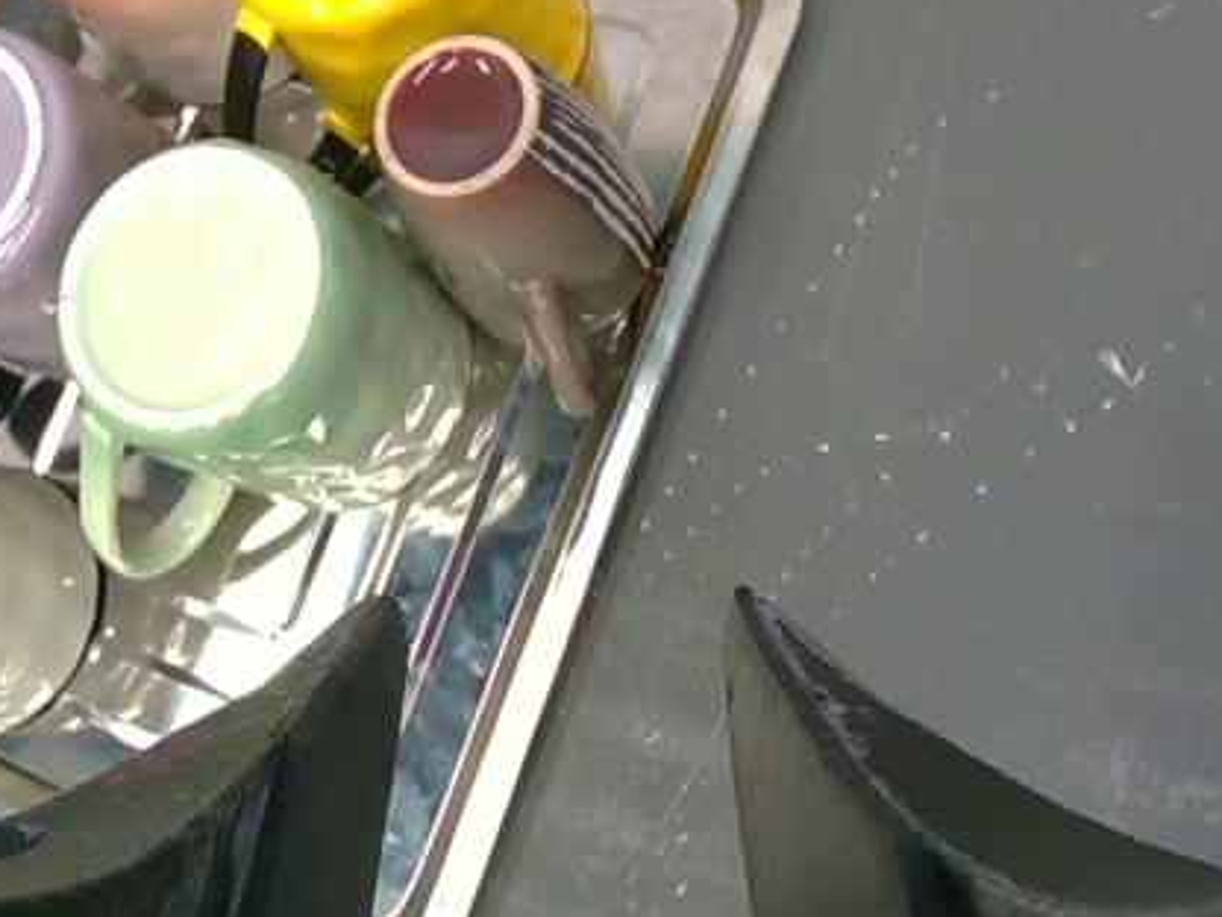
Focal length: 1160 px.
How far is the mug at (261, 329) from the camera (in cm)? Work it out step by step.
True size ≈ 9.1 cm
Opposite edges: (79, 390), (425, 276)
Size in pixels = √((425 - 79)² + (390 - 276)²) = 364 px
Depth = focal length · true size / size in pixels = 1160 · 9.1 / 364 = 29.0 cm
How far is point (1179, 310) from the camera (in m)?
0.312
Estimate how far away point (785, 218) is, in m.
0.341
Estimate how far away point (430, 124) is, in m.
0.274
